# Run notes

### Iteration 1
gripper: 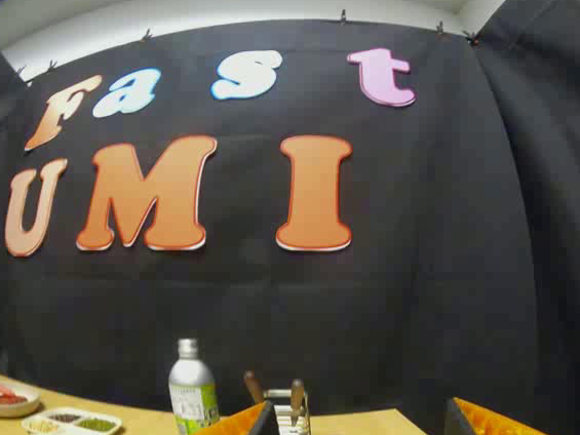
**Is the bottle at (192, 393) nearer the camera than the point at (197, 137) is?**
yes


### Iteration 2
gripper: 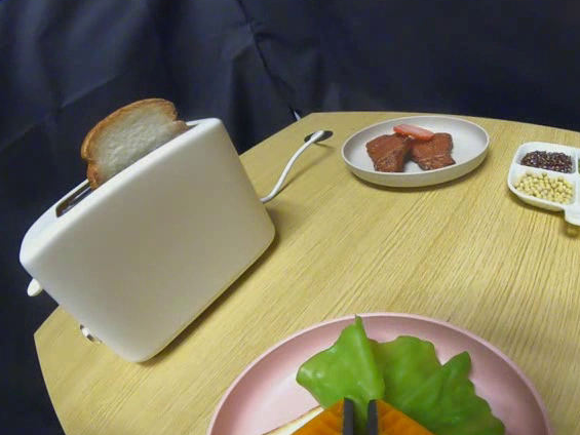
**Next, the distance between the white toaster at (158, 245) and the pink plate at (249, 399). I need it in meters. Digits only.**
0.16

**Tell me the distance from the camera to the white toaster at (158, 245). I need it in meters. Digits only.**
0.27

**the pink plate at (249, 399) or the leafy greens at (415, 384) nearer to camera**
leafy greens

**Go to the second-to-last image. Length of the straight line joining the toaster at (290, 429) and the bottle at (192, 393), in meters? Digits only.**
0.14


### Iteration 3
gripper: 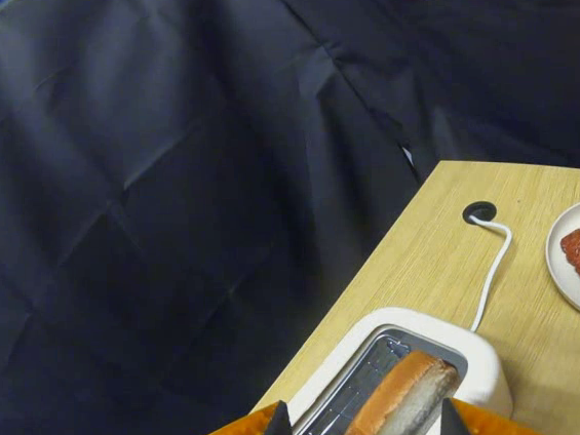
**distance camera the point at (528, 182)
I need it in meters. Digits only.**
0.47

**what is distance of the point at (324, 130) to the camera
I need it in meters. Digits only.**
0.86


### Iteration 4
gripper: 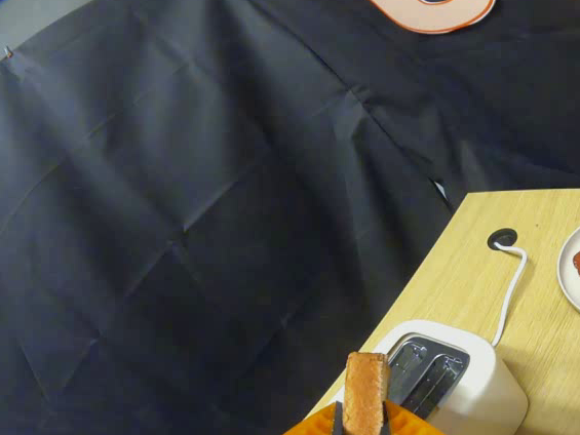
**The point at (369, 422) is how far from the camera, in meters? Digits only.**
0.10

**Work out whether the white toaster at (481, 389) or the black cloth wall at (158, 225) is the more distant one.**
black cloth wall

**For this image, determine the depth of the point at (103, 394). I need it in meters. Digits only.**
0.66

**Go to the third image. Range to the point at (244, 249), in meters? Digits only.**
0.83


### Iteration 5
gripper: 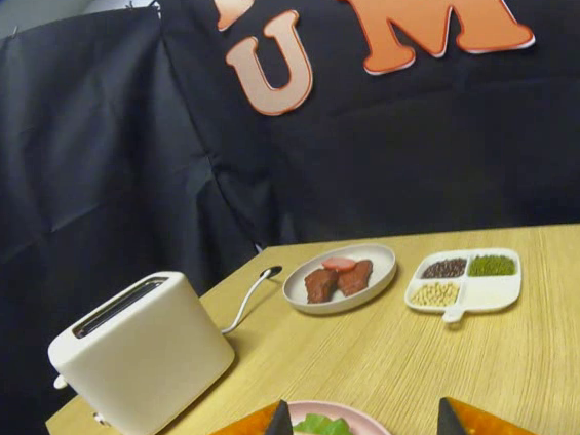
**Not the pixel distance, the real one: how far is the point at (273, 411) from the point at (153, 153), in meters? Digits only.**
1.19

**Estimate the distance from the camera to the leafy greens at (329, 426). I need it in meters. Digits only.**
0.23

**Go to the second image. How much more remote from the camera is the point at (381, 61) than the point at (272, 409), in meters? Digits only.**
0.56

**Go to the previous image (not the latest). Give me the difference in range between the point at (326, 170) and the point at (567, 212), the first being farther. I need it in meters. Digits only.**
0.51

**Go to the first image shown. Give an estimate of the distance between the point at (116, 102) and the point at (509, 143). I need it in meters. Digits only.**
1.26

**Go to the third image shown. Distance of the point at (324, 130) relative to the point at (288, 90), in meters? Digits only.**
0.16

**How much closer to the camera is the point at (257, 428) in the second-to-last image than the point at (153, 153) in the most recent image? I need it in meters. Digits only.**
0.37

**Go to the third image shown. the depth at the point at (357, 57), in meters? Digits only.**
0.80

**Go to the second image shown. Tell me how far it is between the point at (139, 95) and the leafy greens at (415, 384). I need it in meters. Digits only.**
1.01

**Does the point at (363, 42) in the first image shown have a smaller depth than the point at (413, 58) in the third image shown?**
no

